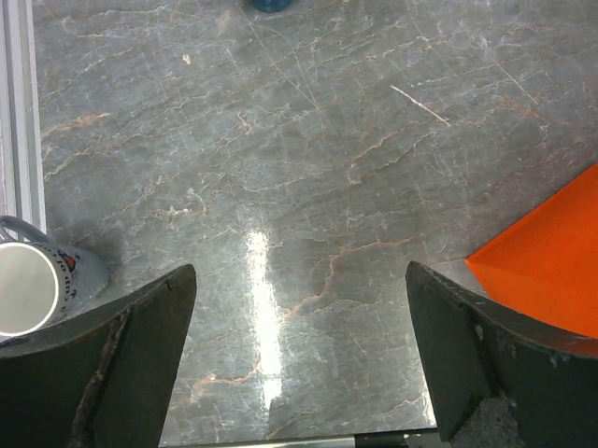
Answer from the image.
Operator: What distance separates pixel (225, 351) from pixel (361, 48) in cm?
Robot: 32.3 centimetres
Operator: Compute the depth of pixel (361, 48) in camera coordinates. I need it in cm.
Robot: 35.6 centimetres
Operator: distance from camera to pixel (554, 227) in cm?
Robot: 29.5 centimetres
Operator: Distance from camera: which is greater, pixel (168, 283) or pixel (225, 351)?
Robot: Pixel (225, 351)
Operator: I'd like the distance from the camera to pixel (97, 231). I need it in cm.
Robot: 35.3 centimetres
Operator: camera to pixel (12, 276) distance pls
I need it in cm.
Robot: 27.4 centimetres
Operator: the depth at pixel (459, 161) in cm?
Robot: 35.4 centimetres
